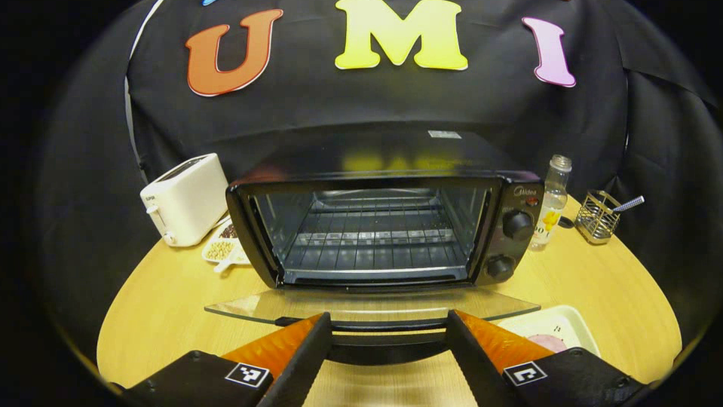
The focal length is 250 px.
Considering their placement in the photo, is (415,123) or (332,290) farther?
(415,123)

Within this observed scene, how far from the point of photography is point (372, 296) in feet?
0.971

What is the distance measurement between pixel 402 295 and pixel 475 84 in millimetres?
544

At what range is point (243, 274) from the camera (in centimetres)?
35.2

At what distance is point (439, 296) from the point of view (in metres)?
0.282

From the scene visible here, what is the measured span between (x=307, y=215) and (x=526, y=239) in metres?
0.335

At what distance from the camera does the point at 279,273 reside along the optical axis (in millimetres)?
281

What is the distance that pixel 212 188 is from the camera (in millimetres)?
478

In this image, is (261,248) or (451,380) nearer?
(451,380)

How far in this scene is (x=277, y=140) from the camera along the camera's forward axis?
1.828ft

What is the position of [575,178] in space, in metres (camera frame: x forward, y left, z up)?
(0.551, -0.688, 0.109)

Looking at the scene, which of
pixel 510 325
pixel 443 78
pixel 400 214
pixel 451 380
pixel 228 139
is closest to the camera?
pixel 451 380

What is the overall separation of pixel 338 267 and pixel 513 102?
59.3 centimetres

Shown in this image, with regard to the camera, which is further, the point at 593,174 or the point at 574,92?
the point at 593,174

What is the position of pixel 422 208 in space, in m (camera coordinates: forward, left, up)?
(0.413, -0.107, -0.009)

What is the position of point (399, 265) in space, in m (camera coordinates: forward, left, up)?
(0.297, -0.048, -0.091)

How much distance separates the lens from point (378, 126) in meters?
0.535

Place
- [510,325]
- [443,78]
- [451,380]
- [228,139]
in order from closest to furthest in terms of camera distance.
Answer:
[451,380] < [510,325] < [443,78] < [228,139]

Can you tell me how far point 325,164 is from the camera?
0.242 meters

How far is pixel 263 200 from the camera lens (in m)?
0.252

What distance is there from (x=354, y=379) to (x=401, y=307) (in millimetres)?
122

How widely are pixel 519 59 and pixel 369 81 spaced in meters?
0.402

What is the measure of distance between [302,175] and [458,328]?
7.42 inches
